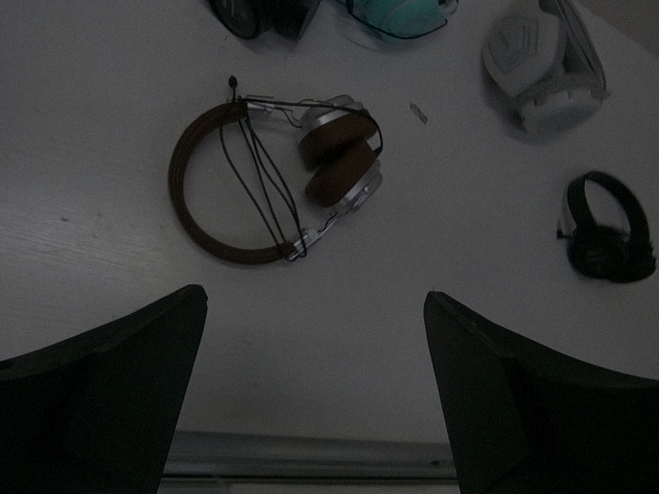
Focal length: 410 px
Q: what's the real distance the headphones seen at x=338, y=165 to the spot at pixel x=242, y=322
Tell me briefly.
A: Roughly 173 mm in a straight line.
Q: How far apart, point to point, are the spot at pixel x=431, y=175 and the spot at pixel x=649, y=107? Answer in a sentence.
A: I get 519 mm.
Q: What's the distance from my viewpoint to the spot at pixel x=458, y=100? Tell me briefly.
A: Estimated at 527 mm.
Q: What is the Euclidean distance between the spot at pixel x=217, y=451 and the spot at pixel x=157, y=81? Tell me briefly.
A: Roughly 345 mm.
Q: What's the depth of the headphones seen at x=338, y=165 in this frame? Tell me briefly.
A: Around 366 mm.
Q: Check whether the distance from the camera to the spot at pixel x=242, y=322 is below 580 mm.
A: yes
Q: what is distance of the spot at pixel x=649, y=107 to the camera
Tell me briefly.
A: Estimated at 712 mm.
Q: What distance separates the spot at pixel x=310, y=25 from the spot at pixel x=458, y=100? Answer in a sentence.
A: I get 214 mm.
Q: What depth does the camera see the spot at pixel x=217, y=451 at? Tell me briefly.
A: Maybe 365 mm.
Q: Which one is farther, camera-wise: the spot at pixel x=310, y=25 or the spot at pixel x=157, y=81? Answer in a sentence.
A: The more distant is the spot at pixel x=310, y=25.
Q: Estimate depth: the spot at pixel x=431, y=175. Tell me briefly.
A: 496 mm or so.
